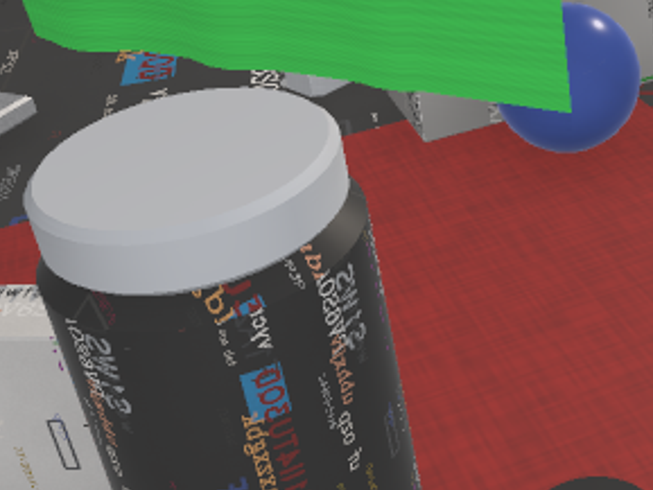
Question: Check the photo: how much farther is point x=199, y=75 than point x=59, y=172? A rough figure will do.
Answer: 0.43 metres more distance.

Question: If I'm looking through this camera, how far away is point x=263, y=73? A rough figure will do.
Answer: I'd estimate 0.68 metres.

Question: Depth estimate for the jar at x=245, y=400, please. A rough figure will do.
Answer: The depth is 0.25 metres.

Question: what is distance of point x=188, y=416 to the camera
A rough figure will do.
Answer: It's roughly 0.25 metres from the lens.

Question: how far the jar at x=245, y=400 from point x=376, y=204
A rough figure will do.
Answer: That's roughly 0.28 metres.

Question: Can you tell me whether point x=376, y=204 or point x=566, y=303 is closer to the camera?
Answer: Point x=566, y=303 is the nearer one.

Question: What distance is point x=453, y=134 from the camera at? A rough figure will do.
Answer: It's roughly 0.57 metres from the lens.

